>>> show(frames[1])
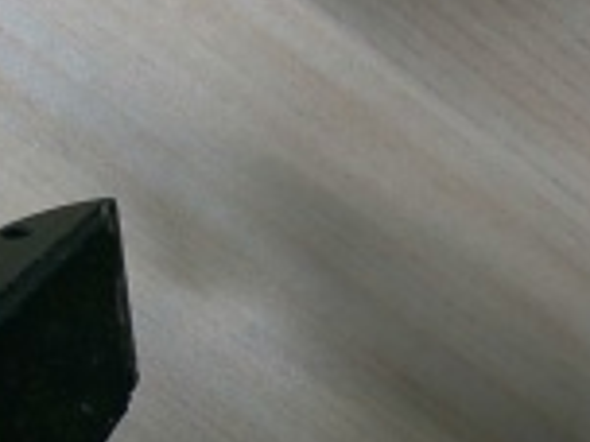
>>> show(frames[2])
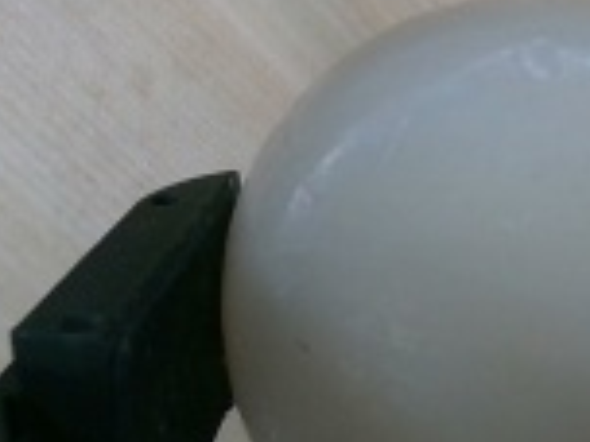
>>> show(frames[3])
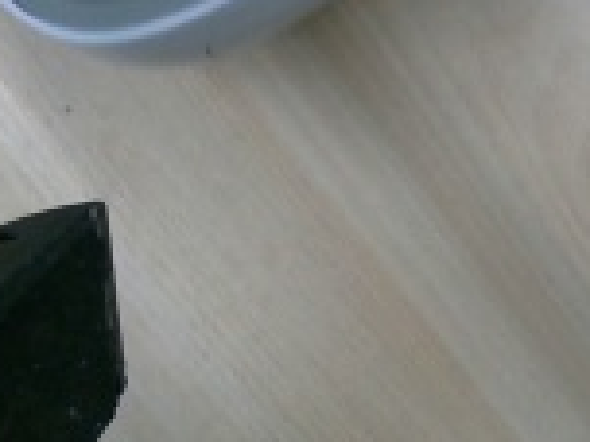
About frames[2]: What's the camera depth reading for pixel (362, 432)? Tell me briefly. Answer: 7.9 cm from the camera.
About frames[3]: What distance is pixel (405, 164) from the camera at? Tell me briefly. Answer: Roughly 20.4 cm from the viewpoint.
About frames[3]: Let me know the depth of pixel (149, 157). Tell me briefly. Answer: Its depth is about 21.0 cm.
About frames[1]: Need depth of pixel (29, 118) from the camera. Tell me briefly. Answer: Approximately 12.5 cm.
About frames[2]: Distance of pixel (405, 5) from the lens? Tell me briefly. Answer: Roughly 15.9 cm.
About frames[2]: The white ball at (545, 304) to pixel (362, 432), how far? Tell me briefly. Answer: It's about 2.1 cm.
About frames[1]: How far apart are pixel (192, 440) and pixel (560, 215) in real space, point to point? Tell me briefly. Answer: Looks like 6.4 cm.
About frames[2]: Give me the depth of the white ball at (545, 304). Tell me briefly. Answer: The depth is 7.2 cm.
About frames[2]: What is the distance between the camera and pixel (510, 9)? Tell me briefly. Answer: The depth is 7.5 cm.
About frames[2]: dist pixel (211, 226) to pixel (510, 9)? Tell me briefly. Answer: Roughly 3.6 cm.
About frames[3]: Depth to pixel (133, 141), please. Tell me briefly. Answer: Its depth is about 20.9 cm.
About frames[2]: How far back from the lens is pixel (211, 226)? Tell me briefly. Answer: Maybe 8.7 cm.
